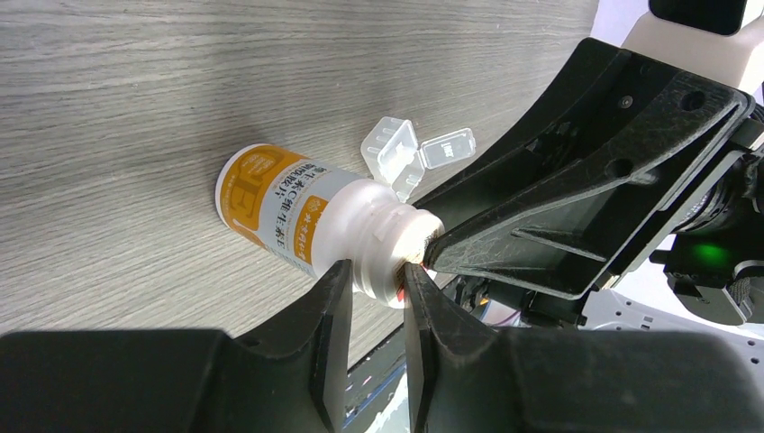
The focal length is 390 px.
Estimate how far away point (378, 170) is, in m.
0.264
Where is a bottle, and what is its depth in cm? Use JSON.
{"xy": [322, 216], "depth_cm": 15.3}
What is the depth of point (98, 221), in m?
0.155
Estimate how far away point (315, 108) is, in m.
0.226
